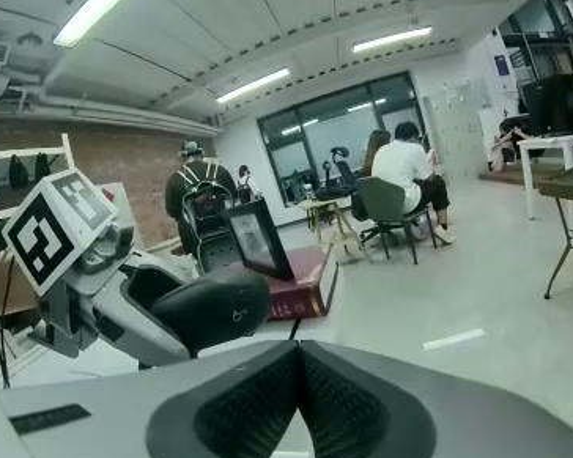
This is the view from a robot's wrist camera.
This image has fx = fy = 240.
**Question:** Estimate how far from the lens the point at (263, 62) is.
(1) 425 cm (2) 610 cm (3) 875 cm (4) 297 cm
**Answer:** 4

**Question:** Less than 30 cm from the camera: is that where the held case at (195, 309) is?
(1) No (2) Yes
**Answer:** 2

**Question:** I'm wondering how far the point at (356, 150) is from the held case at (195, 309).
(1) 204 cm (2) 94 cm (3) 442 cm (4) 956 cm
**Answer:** 3

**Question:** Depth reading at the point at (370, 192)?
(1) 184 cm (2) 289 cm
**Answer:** 1

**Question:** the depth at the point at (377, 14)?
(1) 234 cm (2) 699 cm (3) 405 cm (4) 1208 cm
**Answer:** 1

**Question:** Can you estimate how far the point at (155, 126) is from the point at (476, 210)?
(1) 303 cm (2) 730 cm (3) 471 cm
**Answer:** 3

